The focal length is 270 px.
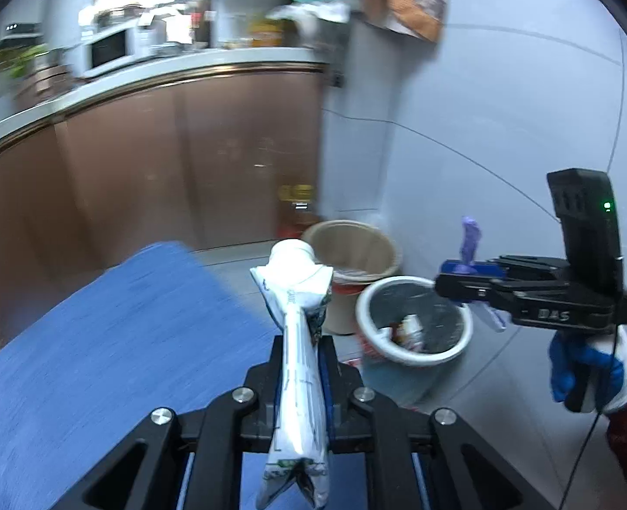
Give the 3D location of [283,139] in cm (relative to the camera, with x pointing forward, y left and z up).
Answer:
(81.0, 9.6, 37.8)

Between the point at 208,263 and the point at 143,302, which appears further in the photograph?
the point at 208,263

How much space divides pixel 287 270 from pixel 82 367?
302 millimetres

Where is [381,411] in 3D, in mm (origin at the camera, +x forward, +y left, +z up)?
(67, -21, -46)

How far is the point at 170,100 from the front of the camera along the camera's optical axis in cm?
61.6

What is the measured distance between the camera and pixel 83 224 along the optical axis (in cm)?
69.1

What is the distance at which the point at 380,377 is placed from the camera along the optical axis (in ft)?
1.714

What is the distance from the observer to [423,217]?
25.60 inches

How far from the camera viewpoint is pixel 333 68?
646 mm

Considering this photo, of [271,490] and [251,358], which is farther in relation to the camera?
[251,358]

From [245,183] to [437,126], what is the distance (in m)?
0.624

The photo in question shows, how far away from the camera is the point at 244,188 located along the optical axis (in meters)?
0.877

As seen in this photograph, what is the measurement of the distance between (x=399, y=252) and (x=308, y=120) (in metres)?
0.502

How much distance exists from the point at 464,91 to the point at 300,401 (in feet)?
1.964

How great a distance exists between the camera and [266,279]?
0.111 meters

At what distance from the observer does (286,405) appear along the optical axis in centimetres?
6.9

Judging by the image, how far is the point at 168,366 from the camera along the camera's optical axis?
0.764 ft

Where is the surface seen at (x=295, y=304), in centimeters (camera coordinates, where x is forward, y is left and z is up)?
(10.3, 0.7, -1.9)

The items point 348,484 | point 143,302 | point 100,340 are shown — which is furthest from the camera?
point 143,302

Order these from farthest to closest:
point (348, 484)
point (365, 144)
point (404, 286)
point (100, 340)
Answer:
point (365, 144) → point (404, 286) → point (100, 340) → point (348, 484)

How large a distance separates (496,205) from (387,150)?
41.4 cm

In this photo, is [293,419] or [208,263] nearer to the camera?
[293,419]

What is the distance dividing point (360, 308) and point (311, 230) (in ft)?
1.053
